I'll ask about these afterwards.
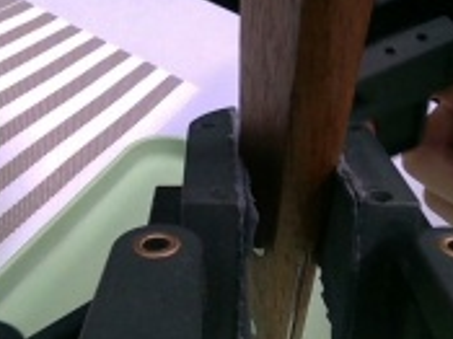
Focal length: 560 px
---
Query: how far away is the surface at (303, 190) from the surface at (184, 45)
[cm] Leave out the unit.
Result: 38.0
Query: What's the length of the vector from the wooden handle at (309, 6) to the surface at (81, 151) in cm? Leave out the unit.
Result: 28.2
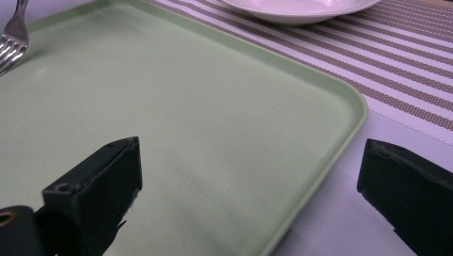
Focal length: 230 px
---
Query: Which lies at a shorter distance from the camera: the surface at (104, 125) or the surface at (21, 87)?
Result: surface at (104, 125)
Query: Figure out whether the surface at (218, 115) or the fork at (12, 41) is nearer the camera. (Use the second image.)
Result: surface at (218, 115)
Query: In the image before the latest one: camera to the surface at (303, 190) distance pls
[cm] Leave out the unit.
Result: 8.4
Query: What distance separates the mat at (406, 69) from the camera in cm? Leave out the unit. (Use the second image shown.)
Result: 21.5
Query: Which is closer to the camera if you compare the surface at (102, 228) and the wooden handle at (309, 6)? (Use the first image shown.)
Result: wooden handle at (309, 6)
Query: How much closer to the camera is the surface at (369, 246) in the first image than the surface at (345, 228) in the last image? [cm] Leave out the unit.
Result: 4.9
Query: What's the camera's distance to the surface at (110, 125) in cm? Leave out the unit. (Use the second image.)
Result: 18.3
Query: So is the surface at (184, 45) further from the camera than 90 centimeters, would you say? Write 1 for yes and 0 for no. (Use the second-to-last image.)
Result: 0
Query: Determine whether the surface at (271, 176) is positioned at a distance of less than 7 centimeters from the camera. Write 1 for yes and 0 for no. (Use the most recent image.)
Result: 0
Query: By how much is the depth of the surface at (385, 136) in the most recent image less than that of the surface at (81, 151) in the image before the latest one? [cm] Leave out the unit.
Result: 16.5
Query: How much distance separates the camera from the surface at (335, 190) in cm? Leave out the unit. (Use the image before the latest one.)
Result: 8.5
